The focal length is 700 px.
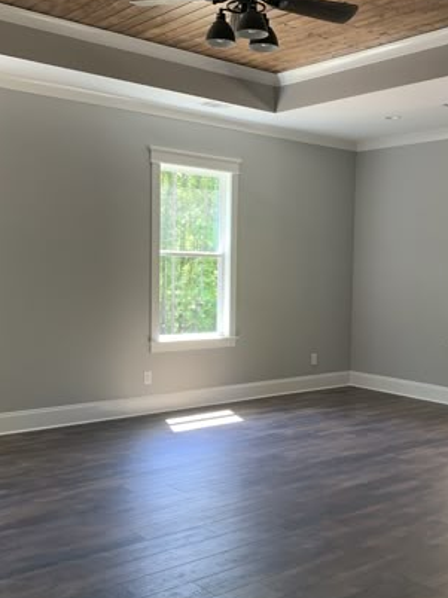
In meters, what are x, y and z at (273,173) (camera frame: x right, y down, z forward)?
(0.50, -1.28, 7.09)

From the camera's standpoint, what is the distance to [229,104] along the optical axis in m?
5.93

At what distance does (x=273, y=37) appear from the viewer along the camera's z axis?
11.8ft

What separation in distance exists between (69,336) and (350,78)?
10.2 feet

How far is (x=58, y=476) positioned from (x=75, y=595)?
1651 millimetres

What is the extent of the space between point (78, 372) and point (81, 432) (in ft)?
1.72

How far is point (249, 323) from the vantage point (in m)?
7.00

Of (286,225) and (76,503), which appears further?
(286,225)

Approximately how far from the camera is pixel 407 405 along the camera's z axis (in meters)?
6.76

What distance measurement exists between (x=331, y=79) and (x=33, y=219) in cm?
266

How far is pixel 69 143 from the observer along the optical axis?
18.8 feet

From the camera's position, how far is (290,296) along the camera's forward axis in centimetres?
735

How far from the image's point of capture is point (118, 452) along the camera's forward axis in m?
4.99

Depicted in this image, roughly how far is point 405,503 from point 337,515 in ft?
1.52

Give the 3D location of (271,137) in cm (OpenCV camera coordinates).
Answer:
(49, -164, 704)

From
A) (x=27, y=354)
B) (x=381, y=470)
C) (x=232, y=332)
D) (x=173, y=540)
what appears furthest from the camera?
(x=232, y=332)

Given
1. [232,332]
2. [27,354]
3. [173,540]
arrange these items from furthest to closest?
[232,332] > [27,354] > [173,540]

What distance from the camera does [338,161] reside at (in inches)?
300

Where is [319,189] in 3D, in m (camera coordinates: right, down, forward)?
(1.03, -1.18, 7.48)

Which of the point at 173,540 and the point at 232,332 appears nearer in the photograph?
the point at 173,540

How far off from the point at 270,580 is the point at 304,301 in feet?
15.4

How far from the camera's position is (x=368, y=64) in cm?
537

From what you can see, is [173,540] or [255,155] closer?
[173,540]
